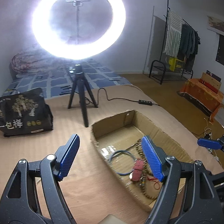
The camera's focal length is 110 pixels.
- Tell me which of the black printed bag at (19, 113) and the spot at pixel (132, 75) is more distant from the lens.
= spot at pixel (132, 75)
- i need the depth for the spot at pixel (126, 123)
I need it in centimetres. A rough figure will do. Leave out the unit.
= 35
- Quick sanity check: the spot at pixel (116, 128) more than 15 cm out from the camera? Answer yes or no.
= Yes
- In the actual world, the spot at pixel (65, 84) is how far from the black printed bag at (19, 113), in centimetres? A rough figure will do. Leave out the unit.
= 43
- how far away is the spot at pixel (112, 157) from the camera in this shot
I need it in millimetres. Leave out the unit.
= 260
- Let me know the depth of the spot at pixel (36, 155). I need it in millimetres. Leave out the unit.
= 227
